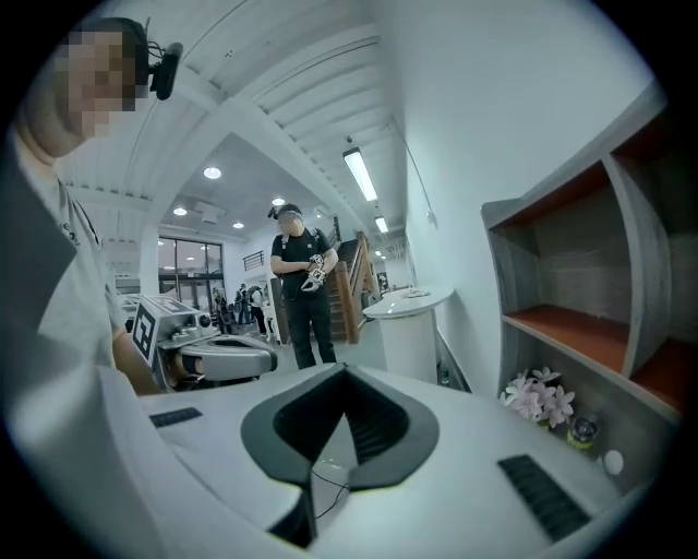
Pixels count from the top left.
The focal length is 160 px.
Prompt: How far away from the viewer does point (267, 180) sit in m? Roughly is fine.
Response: 4.1 metres.

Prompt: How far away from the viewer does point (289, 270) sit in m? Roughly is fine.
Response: 1.2 metres.

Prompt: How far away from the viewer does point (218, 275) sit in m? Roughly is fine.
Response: 5.8 metres.

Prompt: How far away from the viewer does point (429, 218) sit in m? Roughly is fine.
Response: 1.2 metres.

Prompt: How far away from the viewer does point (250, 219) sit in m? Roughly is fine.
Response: 5.9 metres.

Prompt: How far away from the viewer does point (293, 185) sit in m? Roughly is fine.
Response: 4.6 metres.

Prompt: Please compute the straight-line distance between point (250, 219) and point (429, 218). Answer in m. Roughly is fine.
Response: 6.8 metres.

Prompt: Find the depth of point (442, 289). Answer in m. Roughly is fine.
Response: 1.1 metres.

